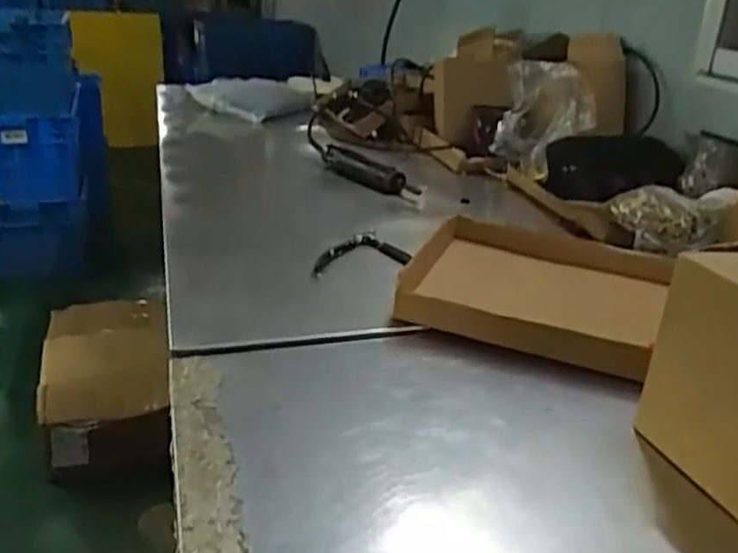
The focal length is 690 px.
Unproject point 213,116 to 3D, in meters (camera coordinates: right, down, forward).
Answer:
(-0.352, -0.361, 1.557)

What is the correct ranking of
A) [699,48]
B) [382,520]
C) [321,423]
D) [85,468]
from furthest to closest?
1. [85,468]
2. [699,48]
3. [321,423]
4. [382,520]

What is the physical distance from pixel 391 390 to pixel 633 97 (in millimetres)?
815

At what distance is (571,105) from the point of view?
3.760 feet

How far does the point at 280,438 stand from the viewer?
520mm

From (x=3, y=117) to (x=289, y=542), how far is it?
7.220ft

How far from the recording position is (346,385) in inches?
23.09

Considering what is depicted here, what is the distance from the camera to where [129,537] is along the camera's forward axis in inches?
59.18

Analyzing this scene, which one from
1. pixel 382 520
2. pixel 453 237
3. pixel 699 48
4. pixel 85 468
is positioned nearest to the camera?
pixel 382 520

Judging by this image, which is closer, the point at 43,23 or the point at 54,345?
the point at 54,345

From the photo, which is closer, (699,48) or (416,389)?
(416,389)

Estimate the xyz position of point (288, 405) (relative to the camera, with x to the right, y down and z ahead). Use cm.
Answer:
(-6.5, 10.5, 55.8)

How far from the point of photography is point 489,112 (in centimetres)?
124.9

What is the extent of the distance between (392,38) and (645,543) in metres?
1.70

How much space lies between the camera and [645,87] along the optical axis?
1155mm

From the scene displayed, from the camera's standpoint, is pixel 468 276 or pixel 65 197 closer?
pixel 468 276

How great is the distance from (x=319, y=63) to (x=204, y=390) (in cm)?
175.0

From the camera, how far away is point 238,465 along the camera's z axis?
0.49 m

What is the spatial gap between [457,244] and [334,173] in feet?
1.34

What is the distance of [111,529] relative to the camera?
1.52 meters

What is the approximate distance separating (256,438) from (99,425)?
1.20 m

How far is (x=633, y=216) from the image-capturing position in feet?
2.89

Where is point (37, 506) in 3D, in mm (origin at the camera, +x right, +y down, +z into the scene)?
(-749, 520, 1558)
